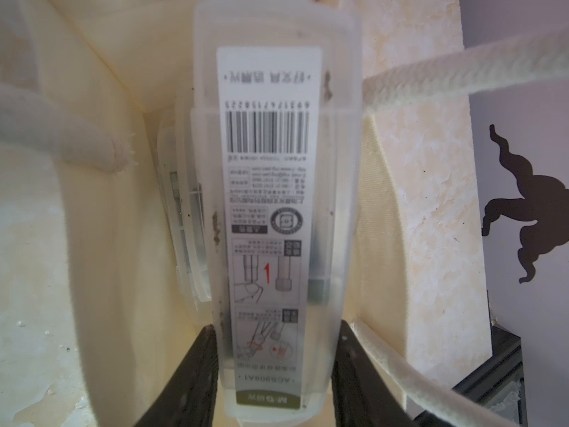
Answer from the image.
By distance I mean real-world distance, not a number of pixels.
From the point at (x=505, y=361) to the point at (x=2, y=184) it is 0.692 metres.
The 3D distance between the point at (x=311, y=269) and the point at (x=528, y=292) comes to 0.553 metres.
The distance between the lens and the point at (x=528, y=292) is 0.435 metres.
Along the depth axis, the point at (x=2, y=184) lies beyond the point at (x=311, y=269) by 0.081 metres.
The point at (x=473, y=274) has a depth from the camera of 0.399 metres.
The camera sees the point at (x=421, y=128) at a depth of 0.331 metres.
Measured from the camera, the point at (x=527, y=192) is 0.408 metres away.
